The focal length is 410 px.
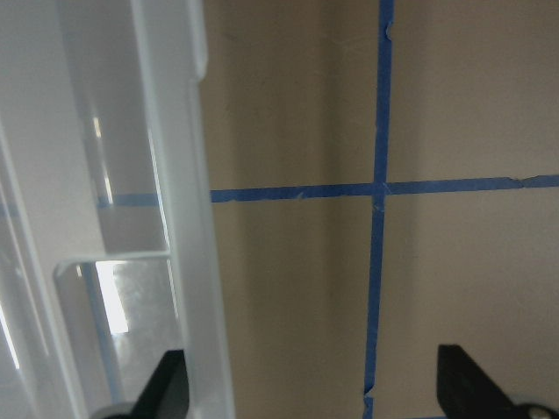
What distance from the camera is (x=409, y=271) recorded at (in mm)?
345

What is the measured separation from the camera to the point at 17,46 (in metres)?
0.28

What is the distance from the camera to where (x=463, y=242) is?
33.8 centimetres

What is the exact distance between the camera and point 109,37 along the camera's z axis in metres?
0.28

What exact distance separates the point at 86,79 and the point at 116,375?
0.26 m

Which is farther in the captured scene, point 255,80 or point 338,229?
point 338,229

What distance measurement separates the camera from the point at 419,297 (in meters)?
0.35

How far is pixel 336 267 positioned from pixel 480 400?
22.8 cm

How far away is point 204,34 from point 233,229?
145mm

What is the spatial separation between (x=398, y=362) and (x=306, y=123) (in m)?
0.24

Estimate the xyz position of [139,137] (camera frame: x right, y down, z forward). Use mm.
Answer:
(-103, -53, 301)

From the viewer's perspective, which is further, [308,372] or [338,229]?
[308,372]

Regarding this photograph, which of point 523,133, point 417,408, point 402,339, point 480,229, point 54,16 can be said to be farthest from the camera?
point 417,408

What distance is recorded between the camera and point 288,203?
322 millimetres

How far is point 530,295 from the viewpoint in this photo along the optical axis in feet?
1.17

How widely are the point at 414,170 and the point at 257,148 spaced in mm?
123

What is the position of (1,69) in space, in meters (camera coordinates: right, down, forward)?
(-0.193, -0.097, 0.282)

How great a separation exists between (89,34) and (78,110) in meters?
0.05

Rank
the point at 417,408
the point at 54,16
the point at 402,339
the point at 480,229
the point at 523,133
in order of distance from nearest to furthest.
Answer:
the point at 54,16 → the point at 523,133 → the point at 480,229 → the point at 402,339 → the point at 417,408

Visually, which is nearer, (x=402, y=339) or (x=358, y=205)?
(x=358, y=205)

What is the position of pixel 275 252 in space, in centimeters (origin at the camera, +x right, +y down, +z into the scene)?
(-0.4, 3.5, 33.5)

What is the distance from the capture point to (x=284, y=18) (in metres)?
0.28

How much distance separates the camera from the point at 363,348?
36.9cm
